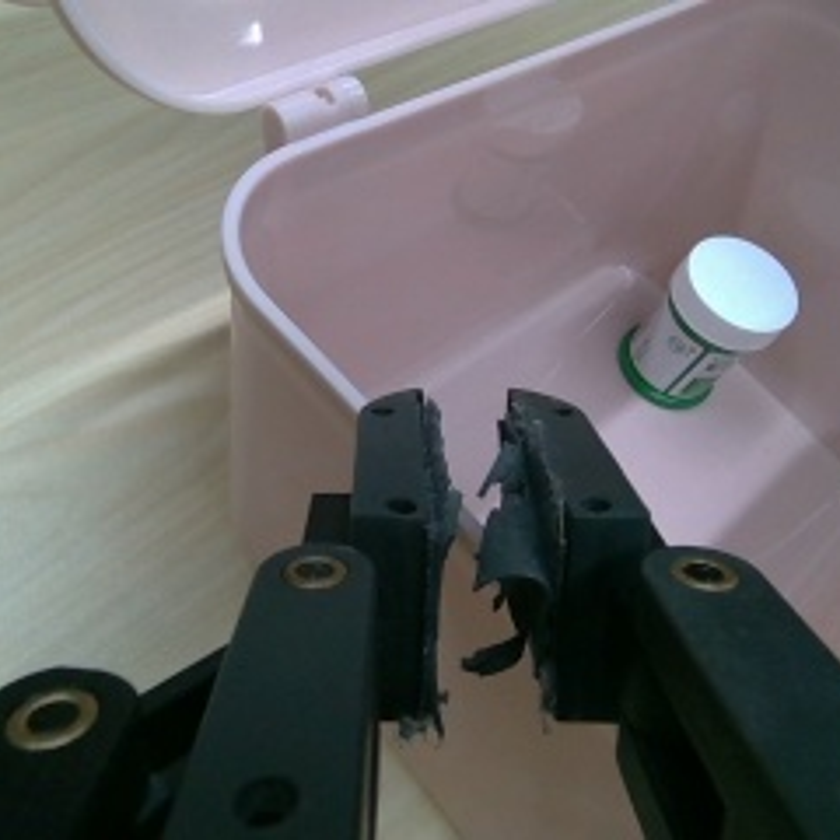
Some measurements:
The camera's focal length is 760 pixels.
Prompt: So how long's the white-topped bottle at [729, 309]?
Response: 65 millimetres

